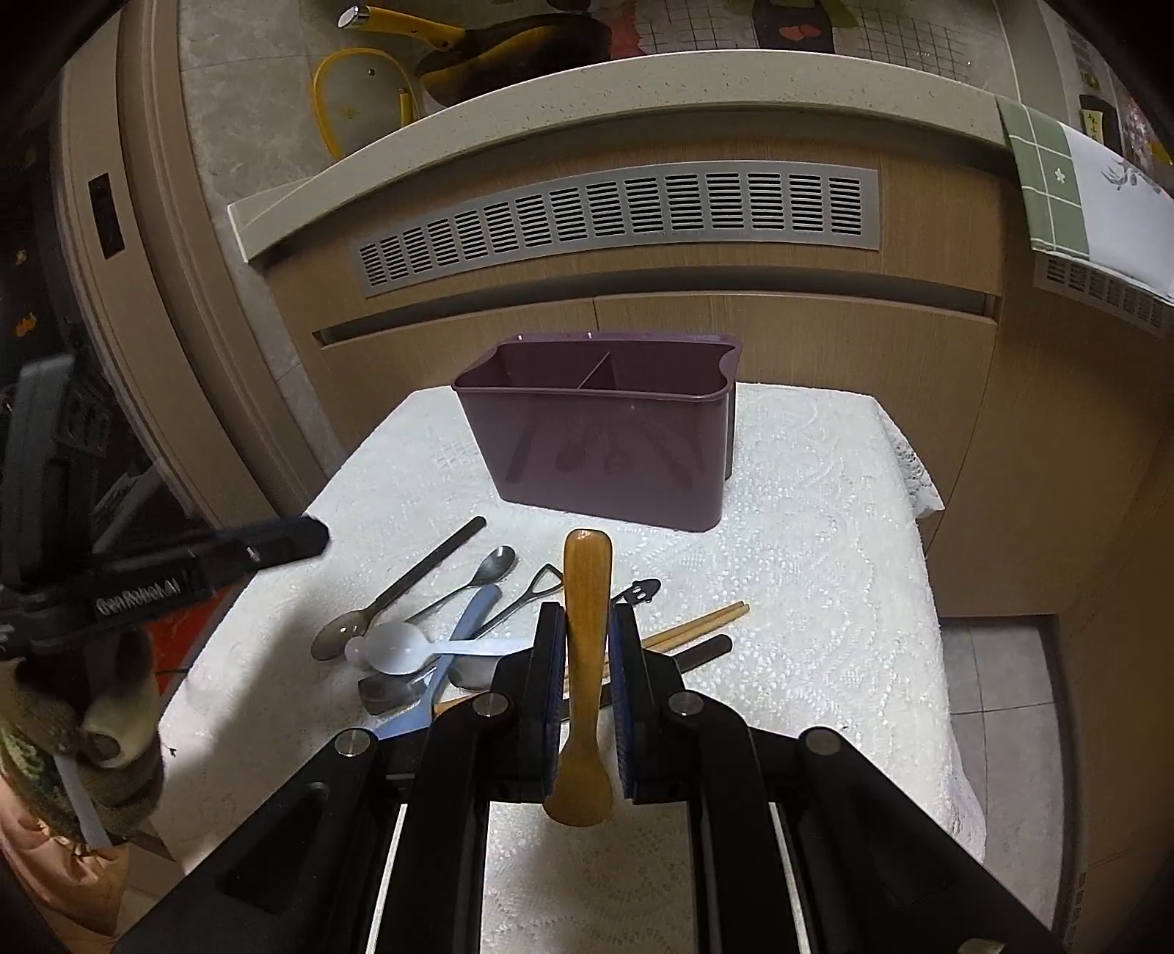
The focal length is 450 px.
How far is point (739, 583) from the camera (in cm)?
26.2
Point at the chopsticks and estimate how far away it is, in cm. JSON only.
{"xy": [698, 624], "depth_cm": 24.5}
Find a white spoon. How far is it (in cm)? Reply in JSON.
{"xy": [388, 650], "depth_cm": 26.4}
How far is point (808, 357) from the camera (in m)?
0.41
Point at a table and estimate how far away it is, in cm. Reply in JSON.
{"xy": [808, 588], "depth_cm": 24.8}
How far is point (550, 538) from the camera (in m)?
0.32
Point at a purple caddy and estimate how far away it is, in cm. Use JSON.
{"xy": [602, 456], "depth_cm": 28.6}
